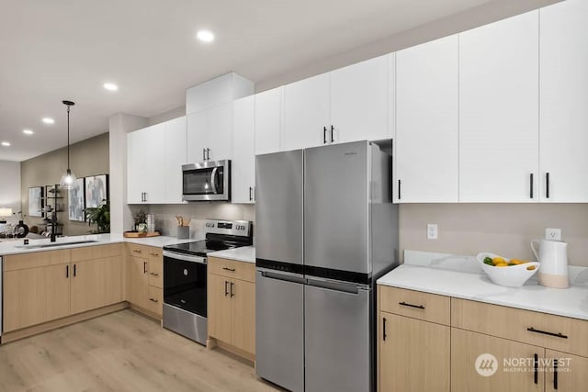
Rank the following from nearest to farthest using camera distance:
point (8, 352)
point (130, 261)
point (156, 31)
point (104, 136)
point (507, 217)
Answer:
point (507, 217) < point (156, 31) < point (8, 352) < point (130, 261) < point (104, 136)

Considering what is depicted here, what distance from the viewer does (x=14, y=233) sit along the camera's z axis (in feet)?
22.1

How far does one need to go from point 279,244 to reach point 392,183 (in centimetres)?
94

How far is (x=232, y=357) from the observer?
2705 mm

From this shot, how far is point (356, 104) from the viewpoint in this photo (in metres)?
2.25

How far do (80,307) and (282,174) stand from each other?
308cm

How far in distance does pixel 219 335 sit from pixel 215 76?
2645 mm

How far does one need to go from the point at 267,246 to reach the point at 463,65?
1786mm

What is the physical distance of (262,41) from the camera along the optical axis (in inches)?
101

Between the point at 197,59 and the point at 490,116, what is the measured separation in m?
2.50

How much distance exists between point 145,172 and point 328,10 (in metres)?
3.23

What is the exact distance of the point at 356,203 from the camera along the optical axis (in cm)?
187

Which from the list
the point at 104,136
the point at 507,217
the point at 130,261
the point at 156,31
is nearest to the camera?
the point at 507,217

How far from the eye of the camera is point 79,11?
6.95 ft

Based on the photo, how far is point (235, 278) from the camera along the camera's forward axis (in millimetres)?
2600

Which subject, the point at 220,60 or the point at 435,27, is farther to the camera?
the point at 220,60

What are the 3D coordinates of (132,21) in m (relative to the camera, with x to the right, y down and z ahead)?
(-1.22, -1.32, 2.25)

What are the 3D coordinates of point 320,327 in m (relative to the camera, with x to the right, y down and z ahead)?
(0.18, 0.88, 2.00)

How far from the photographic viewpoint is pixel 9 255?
298 centimetres

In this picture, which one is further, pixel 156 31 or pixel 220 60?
pixel 220 60

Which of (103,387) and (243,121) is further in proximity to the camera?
(243,121)

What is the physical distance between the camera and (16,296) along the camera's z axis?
301 centimetres

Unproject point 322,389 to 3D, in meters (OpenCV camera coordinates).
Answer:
(0.19, 1.29, 1.98)
